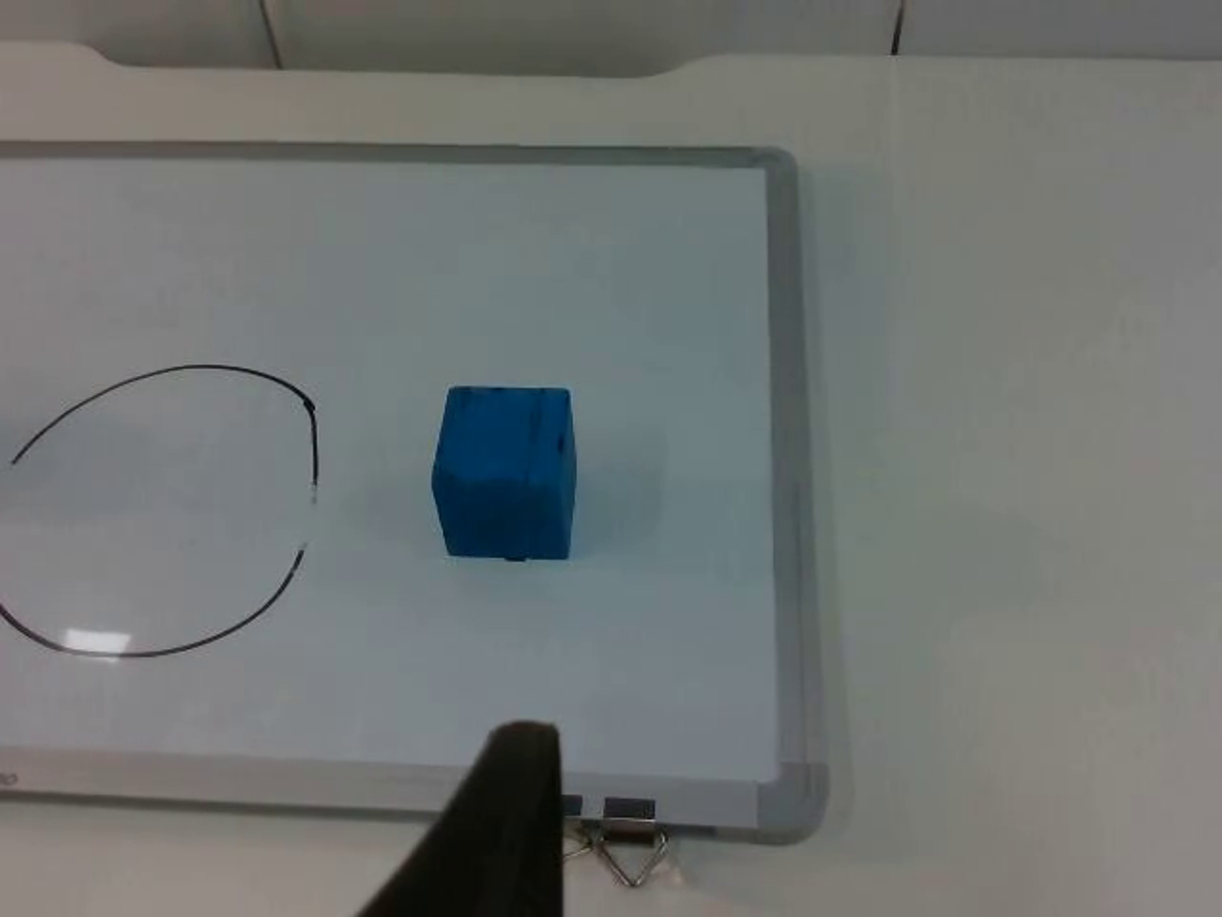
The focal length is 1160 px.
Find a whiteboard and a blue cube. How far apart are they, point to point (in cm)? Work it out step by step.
Whiteboard: pixel (231, 583), depth ≈ 46.9 cm
Blue cube: pixel (506, 449), depth ≈ 43.7 cm
Offset across the image ≈ 12.4 cm
Depth offset = 46.9 − 43.7 = 3.2 cm
Distance = √(offset across the image² + depth offset²) = √(12.4² + 3.2²) = 12.8 cm
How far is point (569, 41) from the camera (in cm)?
74.4
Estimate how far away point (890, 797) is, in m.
0.40
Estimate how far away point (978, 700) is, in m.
0.43
